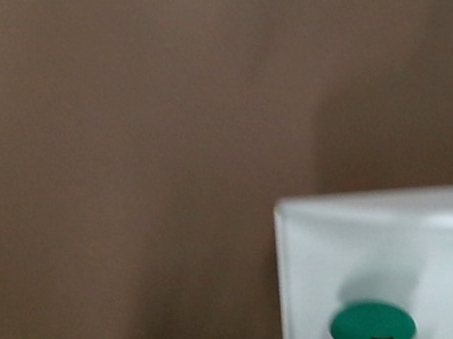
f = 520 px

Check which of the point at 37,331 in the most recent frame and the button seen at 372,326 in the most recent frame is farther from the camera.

point at 37,331 in the most recent frame

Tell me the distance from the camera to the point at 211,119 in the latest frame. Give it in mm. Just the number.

318

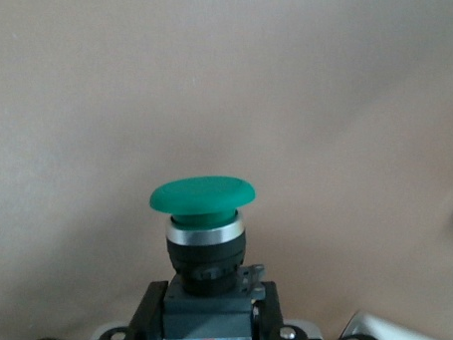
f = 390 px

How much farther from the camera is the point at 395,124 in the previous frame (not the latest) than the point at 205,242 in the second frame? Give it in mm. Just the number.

175

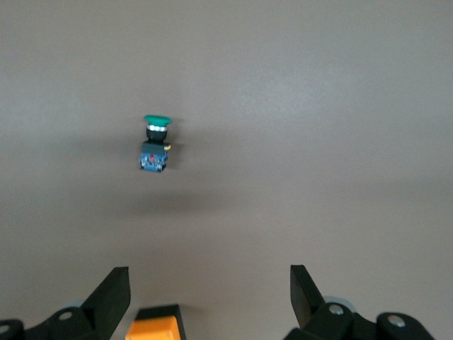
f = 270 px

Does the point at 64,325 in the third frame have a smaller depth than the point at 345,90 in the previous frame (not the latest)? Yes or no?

yes

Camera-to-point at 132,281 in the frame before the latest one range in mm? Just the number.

340

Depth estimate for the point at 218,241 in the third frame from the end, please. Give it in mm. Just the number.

333

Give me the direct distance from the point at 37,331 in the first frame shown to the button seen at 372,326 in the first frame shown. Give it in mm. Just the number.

233

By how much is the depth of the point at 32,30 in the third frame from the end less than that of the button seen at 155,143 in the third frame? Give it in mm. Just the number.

78

